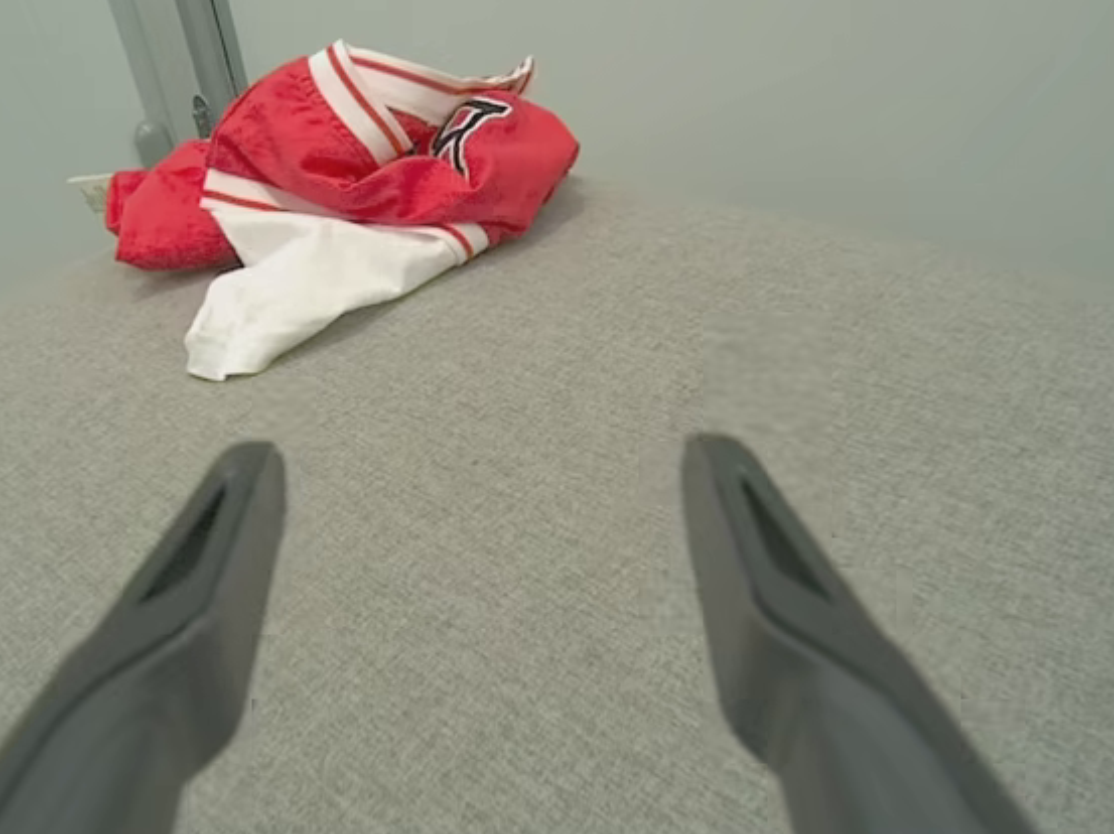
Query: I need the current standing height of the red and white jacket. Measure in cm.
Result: 7.6 centimeters.
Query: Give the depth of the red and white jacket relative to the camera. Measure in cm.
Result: 41.6 centimeters.
